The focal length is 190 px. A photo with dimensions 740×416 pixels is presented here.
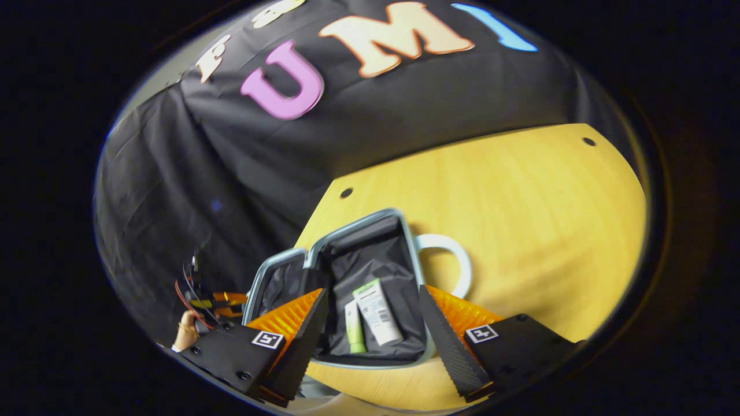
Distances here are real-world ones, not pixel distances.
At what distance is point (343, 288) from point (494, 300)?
29.2cm

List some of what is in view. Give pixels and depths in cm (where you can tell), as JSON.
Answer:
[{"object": "suitcase", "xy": [370, 257], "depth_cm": 38.8}, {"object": "slimmer green-tipped tube", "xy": [354, 326], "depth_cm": 26.6}, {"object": "yellow wooden table", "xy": [520, 196], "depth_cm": 31.1}, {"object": "white tube", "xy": [377, 312]}]

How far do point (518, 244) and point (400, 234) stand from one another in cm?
24.3

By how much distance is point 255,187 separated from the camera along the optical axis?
876mm

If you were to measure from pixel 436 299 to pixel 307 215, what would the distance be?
1031mm

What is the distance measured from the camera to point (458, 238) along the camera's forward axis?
339 mm

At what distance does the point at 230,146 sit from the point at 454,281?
1.051 meters

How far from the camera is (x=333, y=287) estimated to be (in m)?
0.371

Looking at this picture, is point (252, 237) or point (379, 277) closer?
point (379, 277)

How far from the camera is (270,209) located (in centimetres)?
97.6

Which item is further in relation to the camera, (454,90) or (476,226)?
(454,90)

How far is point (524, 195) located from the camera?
0.307 metres

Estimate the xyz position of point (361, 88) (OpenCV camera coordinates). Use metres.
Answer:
(-0.028, -0.445, 0.457)

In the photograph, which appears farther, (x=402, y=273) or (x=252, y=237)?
(x=252, y=237)

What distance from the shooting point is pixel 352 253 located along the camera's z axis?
1.389ft

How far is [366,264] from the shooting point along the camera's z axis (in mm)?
376

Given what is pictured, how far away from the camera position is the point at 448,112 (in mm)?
472

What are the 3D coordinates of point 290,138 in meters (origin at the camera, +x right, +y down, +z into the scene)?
(-0.326, -0.346, 0.650)
